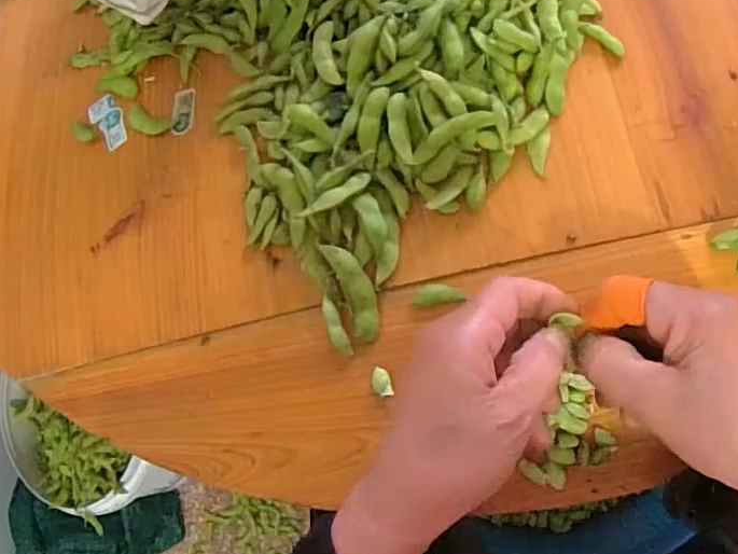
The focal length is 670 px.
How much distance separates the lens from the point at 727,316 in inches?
9.99

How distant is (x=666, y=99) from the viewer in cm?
37.0

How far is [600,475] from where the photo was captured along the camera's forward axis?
0.330 metres

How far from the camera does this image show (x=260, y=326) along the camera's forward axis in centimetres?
39.7

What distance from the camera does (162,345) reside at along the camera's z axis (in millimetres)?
408

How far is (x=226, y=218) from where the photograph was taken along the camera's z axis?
417 millimetres

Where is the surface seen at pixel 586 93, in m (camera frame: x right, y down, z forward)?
(0.129, -0.115, 0.382)

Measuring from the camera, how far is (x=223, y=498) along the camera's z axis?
1179mm

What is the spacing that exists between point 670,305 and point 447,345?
3.88 inches

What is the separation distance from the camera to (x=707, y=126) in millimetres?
359

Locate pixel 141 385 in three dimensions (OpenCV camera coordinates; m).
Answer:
(-0.150, 0.065, 0.408)

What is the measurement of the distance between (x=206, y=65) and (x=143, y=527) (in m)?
0.974

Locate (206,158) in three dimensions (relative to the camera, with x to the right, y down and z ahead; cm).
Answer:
(-11.2, -7.8, 43.4)

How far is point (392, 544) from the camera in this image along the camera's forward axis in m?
0.263
